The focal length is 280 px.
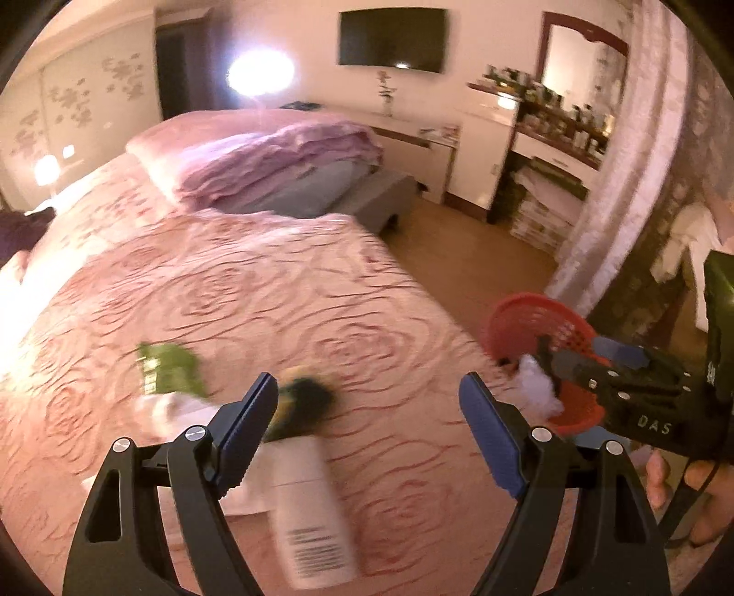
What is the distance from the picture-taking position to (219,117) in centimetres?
110.2

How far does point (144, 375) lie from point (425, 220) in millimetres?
1523

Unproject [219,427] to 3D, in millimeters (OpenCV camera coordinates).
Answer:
(-45, 37, 73)

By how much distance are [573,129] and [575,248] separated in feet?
3.199

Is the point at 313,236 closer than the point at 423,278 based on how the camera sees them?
Yes

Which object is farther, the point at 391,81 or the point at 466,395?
the point at 391,81

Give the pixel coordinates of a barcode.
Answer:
(318,555)

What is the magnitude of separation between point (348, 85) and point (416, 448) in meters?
2.600

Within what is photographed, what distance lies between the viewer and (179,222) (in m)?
0.364

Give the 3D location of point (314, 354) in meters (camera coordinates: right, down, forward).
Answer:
(-0.042, 0.039, 0.222)

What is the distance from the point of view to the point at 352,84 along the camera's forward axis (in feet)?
6.042

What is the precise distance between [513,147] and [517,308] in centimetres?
127.9

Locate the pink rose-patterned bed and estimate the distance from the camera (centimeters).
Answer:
(285, 284), 27.1 centimeters

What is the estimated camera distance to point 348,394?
20.1 cm

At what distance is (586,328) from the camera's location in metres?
0.321

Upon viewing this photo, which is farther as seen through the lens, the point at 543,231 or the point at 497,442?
the point at 543,231

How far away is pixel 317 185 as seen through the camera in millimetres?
910

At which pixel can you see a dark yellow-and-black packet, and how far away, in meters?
(305, 404), 0.160 meters

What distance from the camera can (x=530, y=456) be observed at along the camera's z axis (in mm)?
63

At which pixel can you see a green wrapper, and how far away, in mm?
[170, 369], 172 mm

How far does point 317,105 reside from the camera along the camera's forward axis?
2.088 m
